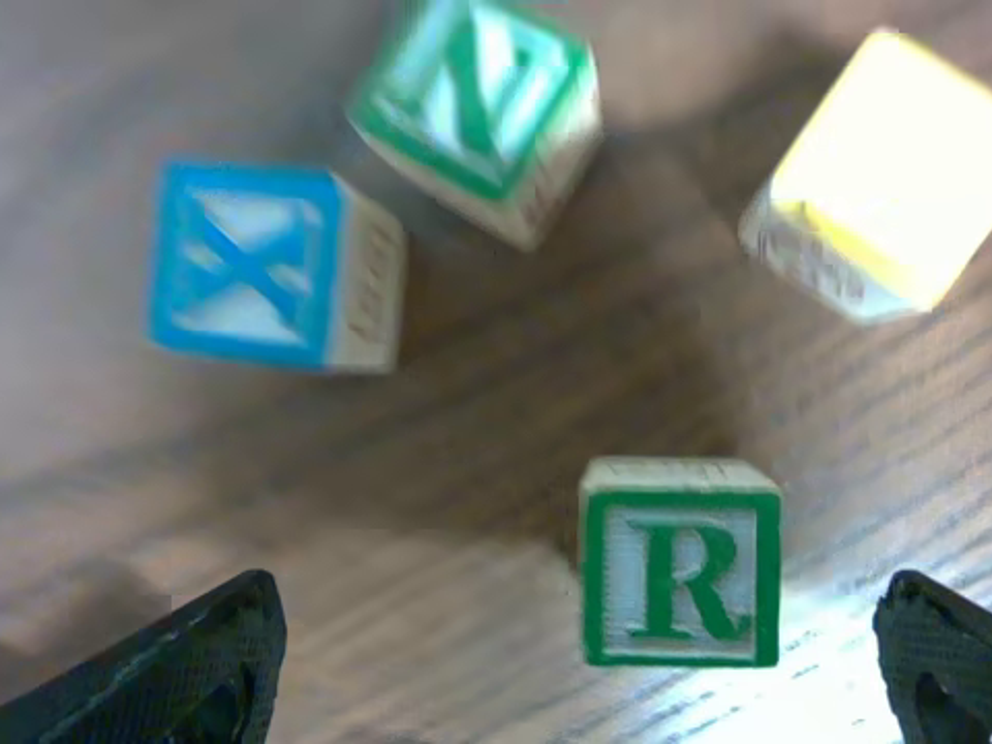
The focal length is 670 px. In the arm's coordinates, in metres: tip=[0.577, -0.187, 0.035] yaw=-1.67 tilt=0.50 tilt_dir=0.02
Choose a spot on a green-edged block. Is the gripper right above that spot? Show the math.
Green-edged block: pixel (680, 515)
Spot straight below the gripper: (569, 598)
Gap right in the image ≈ 0.017 m
Gap up in the image ≈ 0.013 m
Image right, in the arm's axes = (cos(yaw), sin(yaw)) = (cos(-1.67), sin(-1.67)) = (-0.099, -0.995)
Image up, in the arm's axes = (-sin(yaw), cos(yaw)) = (0.995, -0.099)
Move = gap right * image right + gap up * image up = 0.017 * (-0.099, -0.995) + 0.013 * (0.995, -0.099) = (0.011, -0.018) m
Target = tip + move = (0.577, -0.187) + (0.011, -0.018) = (0.588, -0.205) m
Length of the move = sqrt(0.011^2 + (-0.018)^2) = 0.021 m
Lined up (within 0.02 m)? 0.021 >= 0.02, so no
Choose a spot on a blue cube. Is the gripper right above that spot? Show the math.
Blue cube: pixel (282, 261)
Spot straight below the gripper: (569, 598)
Gap right in the image ≈ -0.045 m
Gap up in the image ≈ 0.051 m
Image right, in the arm's axes = (cos(yaw), sin(yaw)) = (cos(-1.67), sin(-1.67)) = (-0.099, -0.995)
Image up, in the arm's axes = (-sin(yaw), cos(yaw)) = (0.995, -0.099)
Move = gap right * image right + gap up * image up = -0.045 * (-0.099, -0.995) + 0.051 * (0.995, -0.099) = (0.055, 0.040) m
Target = tip + move = (0.577, -0.187) + (0.055, 0.040) = (0.632, -0.147) m
Length of the move = sqrt(0.055^2 + 0.040^2) = 0.068 m
Lined up (within 0.02 m)? 0.068 >= 0.02, so no
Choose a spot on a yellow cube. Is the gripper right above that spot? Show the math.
Yellow cube: pixel (906, 166)
Spot straight below the gripper: (569, 598)
Gap right in the image ≈ 0.049 m
Gap up in the image ≈ 0.063 m
Image right, in the arm's axes = (cos(yaw), sin(yaw)) = (cos(-1.67), sin(-1.67)) = (-0.099, -0.995)
Image up, in the arm's axes = (-sin(yaw), cos(yaw)) = (0.995, -0.099)
Move = gap right * image right + gap up * image up = 0.049 * (-0.099, -0.995) + 0.063 * (0.995, -0.099) = (0.058, -0.055) m
Target = tip + move = (0.577, -0.187) + (0.058, -0.055) = (0.635, -0.242) m
Length of the move = sqrt(0.058^2 + (-0.055)^2) = 0.080 m
Lined up (within 0.02 m)? 0.080 >= 0.02, so no
